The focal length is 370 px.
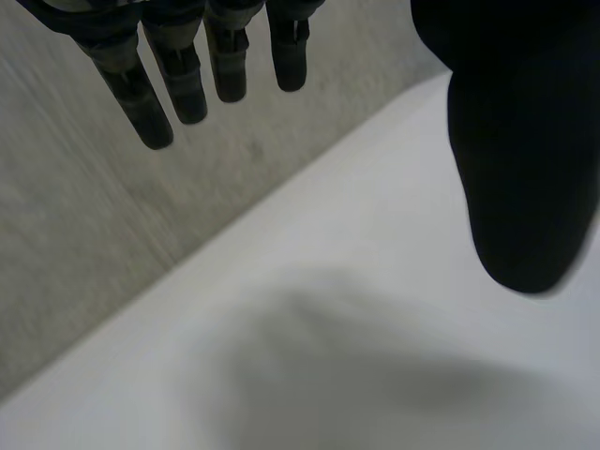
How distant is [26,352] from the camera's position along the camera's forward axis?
0.400 meters

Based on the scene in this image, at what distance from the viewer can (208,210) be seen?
53.7 cm

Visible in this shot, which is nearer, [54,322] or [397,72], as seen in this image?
[54,322]

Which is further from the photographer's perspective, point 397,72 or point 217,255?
point 397,72

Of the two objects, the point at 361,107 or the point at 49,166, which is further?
the point at 361,107

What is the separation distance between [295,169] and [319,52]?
23.5 cm

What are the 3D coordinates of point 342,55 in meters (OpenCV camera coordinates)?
(0.082, -0.340, 0.722)

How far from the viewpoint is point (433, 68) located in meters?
0.925

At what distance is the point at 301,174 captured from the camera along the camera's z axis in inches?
24.38

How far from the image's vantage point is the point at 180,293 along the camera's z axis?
416mm

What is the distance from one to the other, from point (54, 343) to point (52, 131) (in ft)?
0.802

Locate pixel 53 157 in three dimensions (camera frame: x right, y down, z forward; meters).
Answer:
(-0.287, -0.082, 0.424)

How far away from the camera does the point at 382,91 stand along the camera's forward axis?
2.607 ft

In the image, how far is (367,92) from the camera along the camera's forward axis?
2.500 ft

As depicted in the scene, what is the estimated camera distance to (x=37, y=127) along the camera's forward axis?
416 mm

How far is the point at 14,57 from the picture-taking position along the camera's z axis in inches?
15.94

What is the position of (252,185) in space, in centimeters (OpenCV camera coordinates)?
(-7.6, -6.8, 58.4)

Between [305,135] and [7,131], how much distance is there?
0.420 metres

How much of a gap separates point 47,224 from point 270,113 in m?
0.360

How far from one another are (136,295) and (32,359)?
4.86 inches

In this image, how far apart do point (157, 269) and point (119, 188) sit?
0.114m
